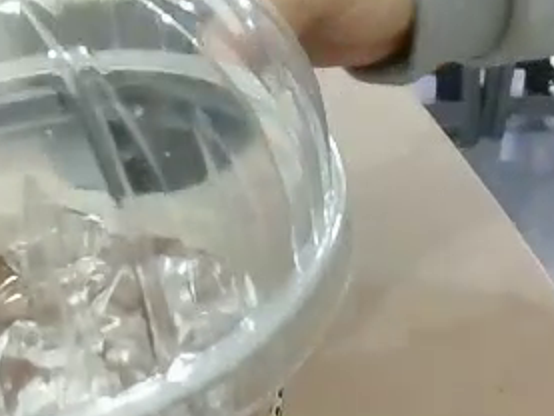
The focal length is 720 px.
Checking: how far is the spot at pixel (341, 25) from my camera right now?
(a) 405 millimetres (b) 248 millimetres
-> b
Checking: how far is the spot at pixel (51, 31) from my camera right now?
(a) 51 millimetres (b) 33 millimetres (c) 22 millimetres (d) 77 millimetres
-> d
Checking: how far is the spot at pixel (259, 377) from my camera right now?
(a) 83 millimetres (b) 32 millimetres (c) 52 millimetres
-> a
Checking: how far is the spot at pixel (529, 305) from my camera right now?
(a) 286 millimetres (b) 176 millimetres
-> a
Checking: how far is the spot at pixel (347, 135) from my camera right now?
(a) 700 millimetres (b) 128 millimetres (c) 397 millimetres (d) 225 millimetres
-> c
